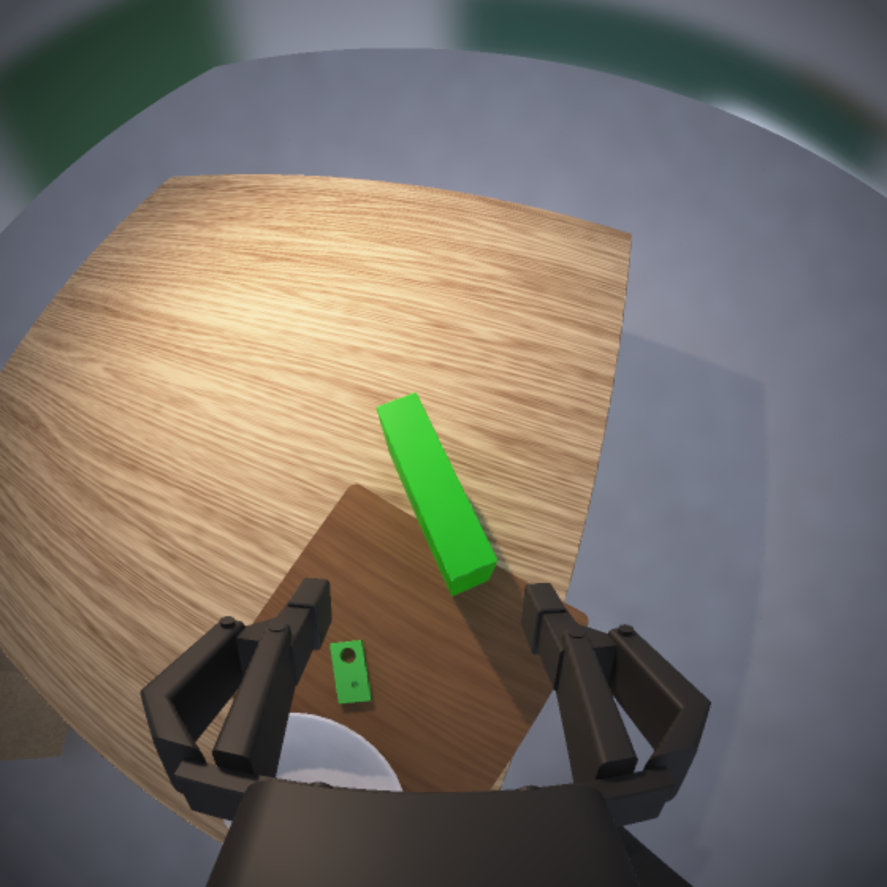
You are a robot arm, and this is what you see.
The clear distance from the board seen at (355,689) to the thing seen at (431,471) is 10 cm.
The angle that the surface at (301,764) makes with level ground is 1°.
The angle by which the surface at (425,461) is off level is 0°.
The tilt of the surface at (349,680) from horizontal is 4°.
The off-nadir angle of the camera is 27°.
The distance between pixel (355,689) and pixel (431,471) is 22 cm.
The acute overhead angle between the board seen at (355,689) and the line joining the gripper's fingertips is 79°.
